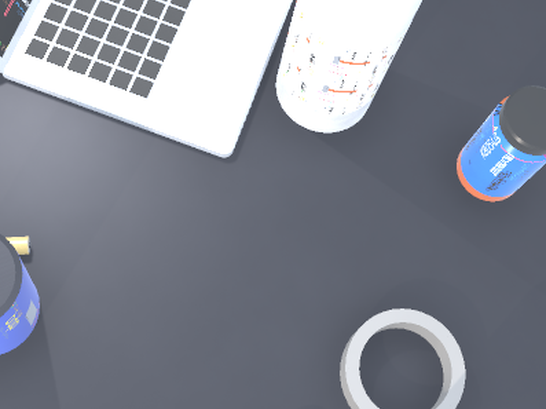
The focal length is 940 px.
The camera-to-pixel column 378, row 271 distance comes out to 31 inches.
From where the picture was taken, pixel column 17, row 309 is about 26 inches away.
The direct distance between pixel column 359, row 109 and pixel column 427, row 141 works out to 3 inches.
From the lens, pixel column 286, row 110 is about 33 inches away.
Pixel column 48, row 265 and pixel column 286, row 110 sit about 10 inches from each other.
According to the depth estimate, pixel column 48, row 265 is 30 inches from the camera.
